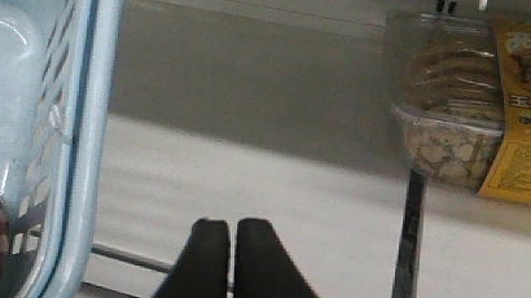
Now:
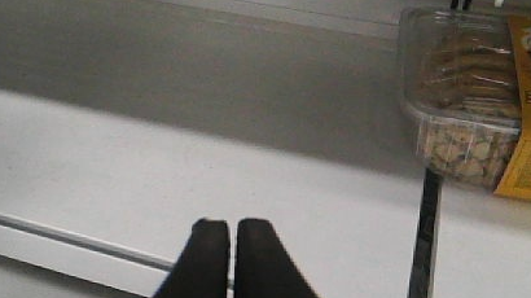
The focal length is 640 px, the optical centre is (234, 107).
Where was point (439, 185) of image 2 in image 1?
[423, 186]
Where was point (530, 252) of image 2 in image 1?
[512, 252]
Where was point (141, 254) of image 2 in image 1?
[132, 254]
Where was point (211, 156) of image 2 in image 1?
[198, 155]
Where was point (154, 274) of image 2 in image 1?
[146, 274]
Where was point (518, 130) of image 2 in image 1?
[501, 132]
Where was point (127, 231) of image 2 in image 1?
[113, 229]
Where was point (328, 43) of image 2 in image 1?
[316, 44]
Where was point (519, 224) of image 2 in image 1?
[502, 225]
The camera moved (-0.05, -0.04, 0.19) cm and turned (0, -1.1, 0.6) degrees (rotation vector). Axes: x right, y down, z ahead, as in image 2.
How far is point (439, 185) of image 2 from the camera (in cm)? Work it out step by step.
Same point in image 1: (423, 186)
Lens distortion: small
With the camera's turn undone = (423, 186) rotated by (0, 1.1, -0.6) degrees = (437, 184)
Disparity in x = 437 - 439 = -2 px, too small to triangulate
Estimated depth ~ 52.2 cm
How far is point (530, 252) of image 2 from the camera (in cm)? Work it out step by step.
Same point in image 1: (512, 252)
Lens distortion: small
With the camera's turn undone = (512, 252) rotated by (0, 1.1, -0.6) degrees = (528, 250)
Disparity in x = 528 - 530 = -2 px, too small to triangulate
Estimated depth ~ 46.7 cm
